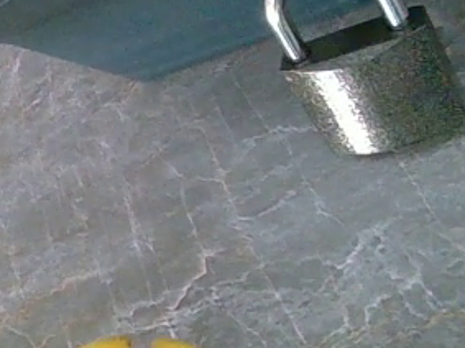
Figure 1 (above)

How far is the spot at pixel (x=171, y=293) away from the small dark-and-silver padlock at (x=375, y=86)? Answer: 8.7 centimetres.
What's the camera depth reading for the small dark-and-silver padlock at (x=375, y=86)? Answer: 13.7 centimetres.
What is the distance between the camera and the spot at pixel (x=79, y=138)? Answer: 21.3 centimetres.
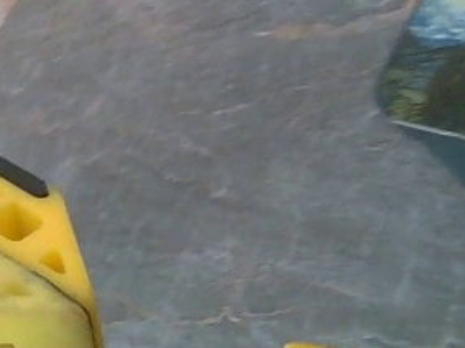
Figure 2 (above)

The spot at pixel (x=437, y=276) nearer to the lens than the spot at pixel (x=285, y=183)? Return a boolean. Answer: True
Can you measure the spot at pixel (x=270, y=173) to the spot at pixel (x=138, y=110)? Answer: 12.9 centimetres.
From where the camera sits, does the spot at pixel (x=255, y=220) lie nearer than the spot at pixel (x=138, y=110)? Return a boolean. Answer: True
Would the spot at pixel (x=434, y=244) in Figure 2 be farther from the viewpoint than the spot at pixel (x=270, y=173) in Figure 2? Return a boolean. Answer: False
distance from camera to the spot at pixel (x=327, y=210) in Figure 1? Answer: 16.6 centimetres.
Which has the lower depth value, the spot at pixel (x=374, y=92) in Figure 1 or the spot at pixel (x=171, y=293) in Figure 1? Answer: The spot at pixel (x=374, y=92) in Figure 1.
